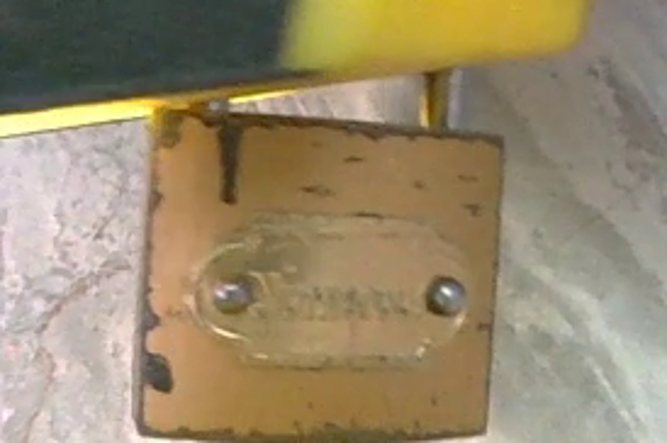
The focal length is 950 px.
Determine the physical width of the brass padlock seen at [322, 254].
Answer:
Approximately 3.0 centimeters
